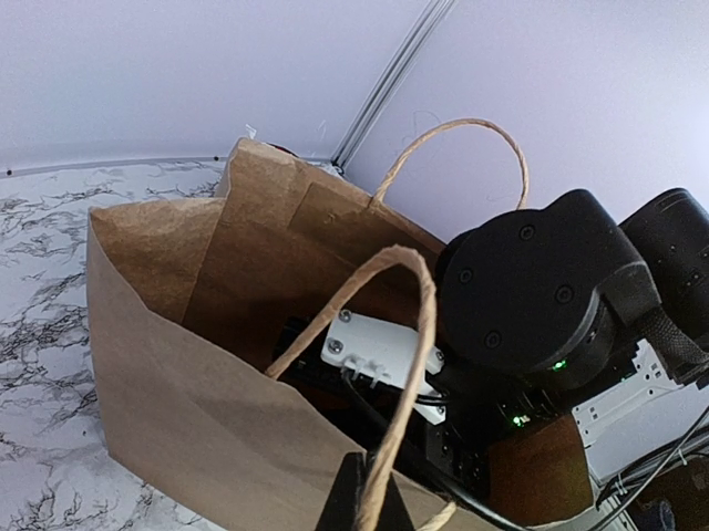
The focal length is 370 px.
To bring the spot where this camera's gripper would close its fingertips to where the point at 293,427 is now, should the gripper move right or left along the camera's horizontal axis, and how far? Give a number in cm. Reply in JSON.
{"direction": "left", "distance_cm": 2.7}

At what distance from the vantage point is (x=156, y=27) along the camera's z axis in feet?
1.391

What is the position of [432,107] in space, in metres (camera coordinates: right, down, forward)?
(0.157, -0.364, 0.763)

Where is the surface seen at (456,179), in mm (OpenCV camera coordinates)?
(202, -197, 758)

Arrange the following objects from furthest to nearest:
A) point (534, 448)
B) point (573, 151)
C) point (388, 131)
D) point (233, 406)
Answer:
point (388, 131), point (573, 151), point (534, 448), point (233, 406)

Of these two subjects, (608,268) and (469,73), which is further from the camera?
(469,73)

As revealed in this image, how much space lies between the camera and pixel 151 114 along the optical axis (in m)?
0.540

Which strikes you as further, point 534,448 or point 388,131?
point 388,131

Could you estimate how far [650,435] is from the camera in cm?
52.6

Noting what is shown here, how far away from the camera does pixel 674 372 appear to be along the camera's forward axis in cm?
12.1

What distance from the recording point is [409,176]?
32.99 inches

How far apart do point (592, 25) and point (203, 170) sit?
78.1 cm

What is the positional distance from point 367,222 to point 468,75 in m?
0.640

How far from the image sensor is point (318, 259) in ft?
0.818

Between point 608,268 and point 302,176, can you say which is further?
point 302,176

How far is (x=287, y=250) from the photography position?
0.247 metres

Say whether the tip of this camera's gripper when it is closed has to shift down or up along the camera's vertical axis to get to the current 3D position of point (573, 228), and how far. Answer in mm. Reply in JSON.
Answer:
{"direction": "up", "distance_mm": 67}

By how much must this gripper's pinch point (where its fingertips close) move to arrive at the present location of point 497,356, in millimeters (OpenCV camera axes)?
(42, -27, 18)

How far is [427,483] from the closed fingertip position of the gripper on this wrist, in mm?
68

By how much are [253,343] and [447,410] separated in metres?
0.168

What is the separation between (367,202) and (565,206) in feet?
0.426

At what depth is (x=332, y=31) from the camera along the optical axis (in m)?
0.626

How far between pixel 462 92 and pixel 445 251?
2.281 feet

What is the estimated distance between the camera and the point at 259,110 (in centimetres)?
68.3

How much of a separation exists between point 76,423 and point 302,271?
0.963 ft

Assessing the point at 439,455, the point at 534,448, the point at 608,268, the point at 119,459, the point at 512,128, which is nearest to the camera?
the point at 608,268

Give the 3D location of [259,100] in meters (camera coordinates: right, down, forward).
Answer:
(-0.200, -0.339, 0.664)
